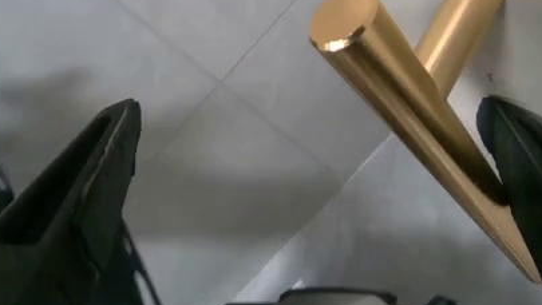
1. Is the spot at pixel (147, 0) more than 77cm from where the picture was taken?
No
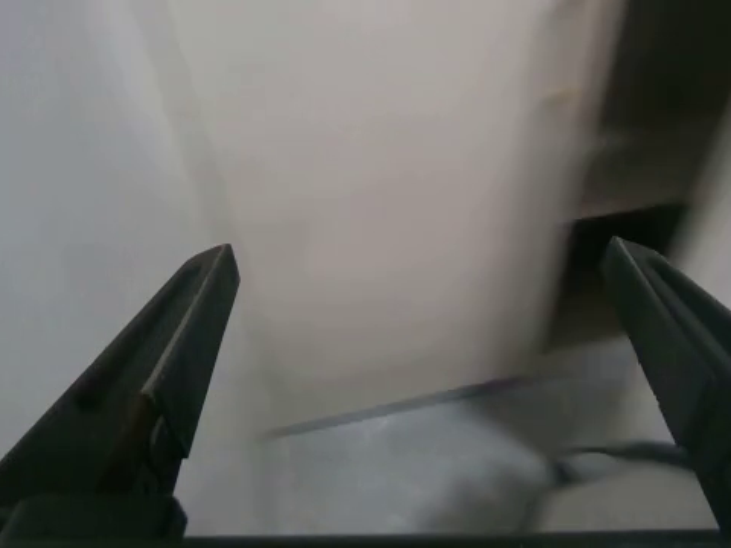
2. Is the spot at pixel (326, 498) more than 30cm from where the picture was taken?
Yes
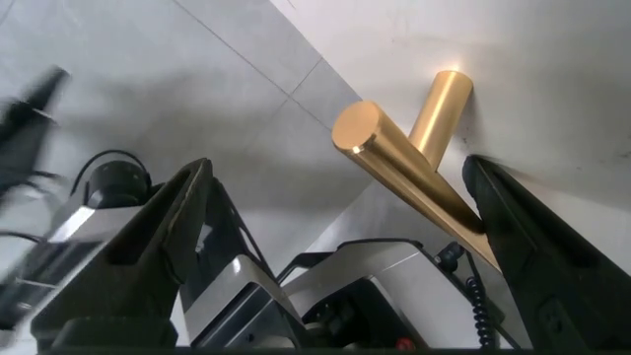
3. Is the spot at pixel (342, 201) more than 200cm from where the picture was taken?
No
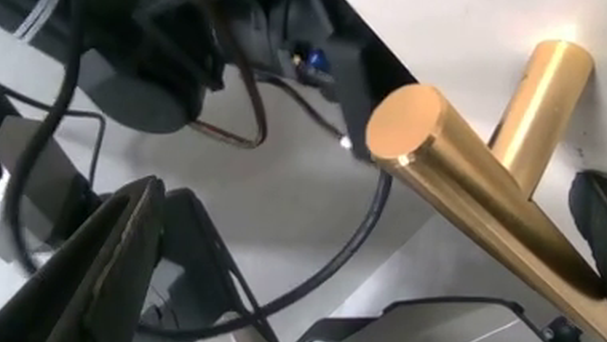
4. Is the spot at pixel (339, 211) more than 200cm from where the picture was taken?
No
